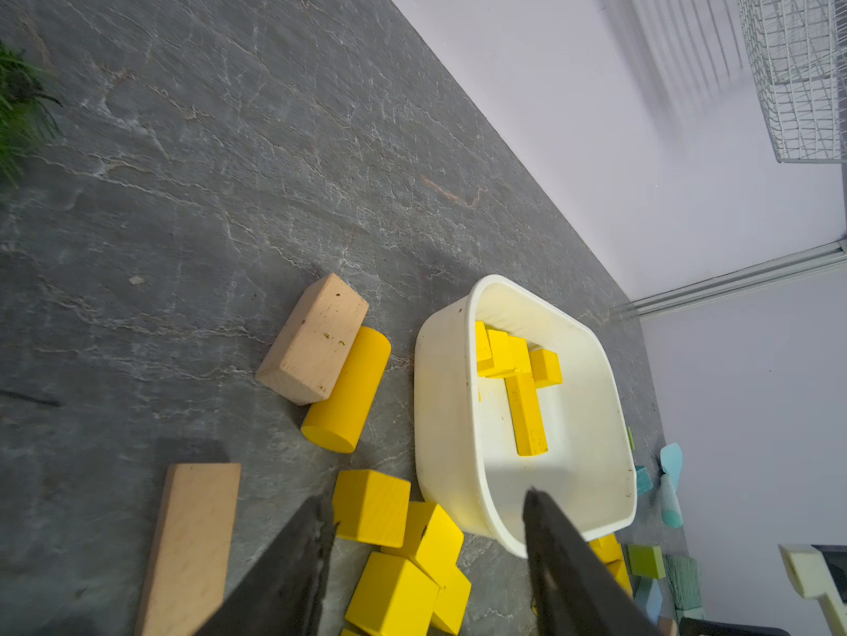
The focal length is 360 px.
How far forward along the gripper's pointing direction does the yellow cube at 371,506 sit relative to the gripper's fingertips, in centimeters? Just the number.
5.5
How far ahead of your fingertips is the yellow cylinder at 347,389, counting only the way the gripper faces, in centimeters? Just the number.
8.8
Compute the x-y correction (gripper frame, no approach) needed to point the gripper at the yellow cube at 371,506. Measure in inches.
left by 0.9, down by 2.8
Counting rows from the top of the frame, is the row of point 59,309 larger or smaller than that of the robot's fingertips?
smaller
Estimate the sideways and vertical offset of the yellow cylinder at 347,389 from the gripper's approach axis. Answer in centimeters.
left by 3.8, down by 3.1
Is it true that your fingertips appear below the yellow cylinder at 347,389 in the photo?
yes
